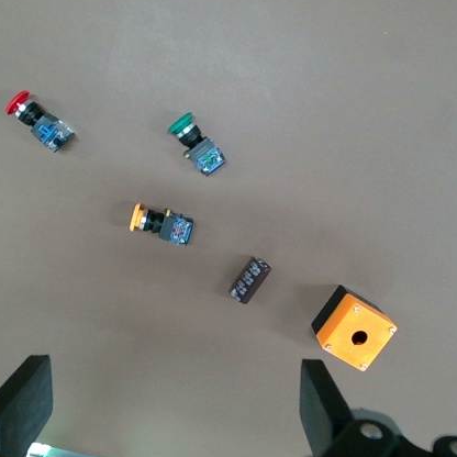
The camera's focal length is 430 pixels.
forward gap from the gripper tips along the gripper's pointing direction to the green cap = 39.1 cm
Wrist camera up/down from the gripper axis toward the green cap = up
